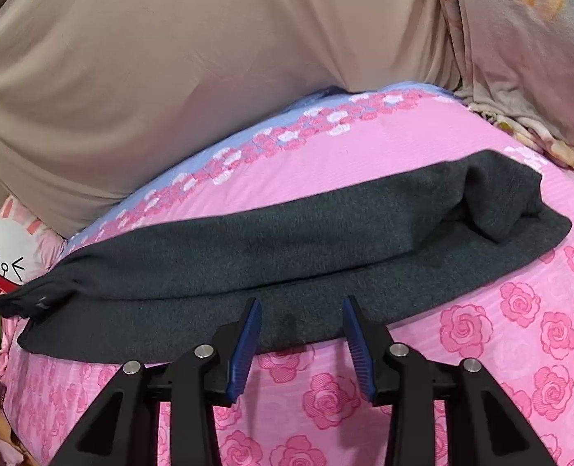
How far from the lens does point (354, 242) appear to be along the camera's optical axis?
162mm

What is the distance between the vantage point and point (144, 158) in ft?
1.648

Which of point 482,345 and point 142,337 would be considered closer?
point 482,345

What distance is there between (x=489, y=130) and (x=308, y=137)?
275 millimetres

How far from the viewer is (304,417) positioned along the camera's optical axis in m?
0.112

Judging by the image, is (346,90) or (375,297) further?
(346,90)

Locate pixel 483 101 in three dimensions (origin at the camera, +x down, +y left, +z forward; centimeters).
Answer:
(-23.8, -34.2, 29.7)

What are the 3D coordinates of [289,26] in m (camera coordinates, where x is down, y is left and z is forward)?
(-0.378, 0.002, 0.345)

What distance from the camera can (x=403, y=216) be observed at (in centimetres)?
15.0

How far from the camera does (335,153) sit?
31.1cm

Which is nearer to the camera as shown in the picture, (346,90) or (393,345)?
(393,345)

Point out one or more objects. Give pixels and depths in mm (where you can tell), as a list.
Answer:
- dark grey pants [303,249]: 173 mm
- beige sheet [180,73]: 370 mm
- pink rose bedspread [529,360]

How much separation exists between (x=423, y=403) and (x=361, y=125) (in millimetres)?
374

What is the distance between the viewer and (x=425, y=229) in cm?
15.0

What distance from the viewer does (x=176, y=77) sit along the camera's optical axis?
1.229 feet

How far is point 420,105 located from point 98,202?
2.711ft

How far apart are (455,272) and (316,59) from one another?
456mm

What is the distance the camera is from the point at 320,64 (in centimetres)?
41.3
